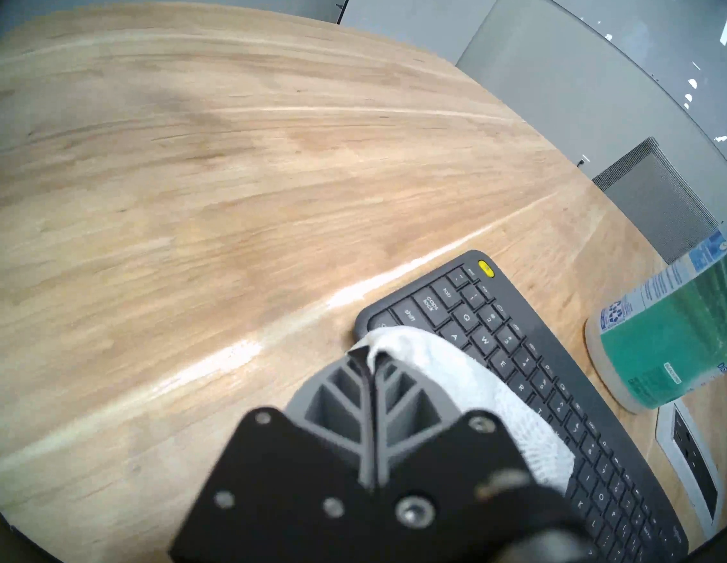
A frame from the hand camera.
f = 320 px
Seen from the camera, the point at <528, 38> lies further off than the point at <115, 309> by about 176.2 centimeters.
